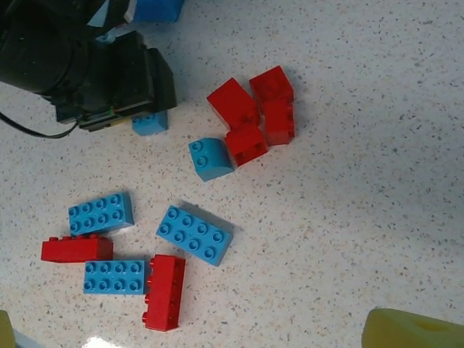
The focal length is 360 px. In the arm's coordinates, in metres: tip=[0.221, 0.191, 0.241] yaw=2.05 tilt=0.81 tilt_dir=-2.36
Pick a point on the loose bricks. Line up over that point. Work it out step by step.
Loose bricks: at (166, 285)
Where the gripper would land: (267, 312)
Gap right in the picture ≈ -0.081 m
Gap up in the picture ≈ 0.023 m
Picture right, in the arm's axes = (cos(yaw), sin(yaw)) = (cos(2.05), sin(2.05)) = (-0.461, 0.887)
Picture up, in the arm's axes = (-sin(yaw), cos(yaw)) = (-0.887, -0.461)
Move = gap right × picture right + gap up × picture up = -0.081 × (-0.461, 0.887) + 0.023 × (-0.887, -0.461) = (0.017, -0.082) m
New position = tip + move = (0.221, 0.191) + (0.017, -0.082) = (0.238, 0.109) m
Distance to move = √(0.017² + (-0.082)²) = 0.084 m
Lined up before the move (within 0.02 m)? 0.084 ≥ 0.02, so no
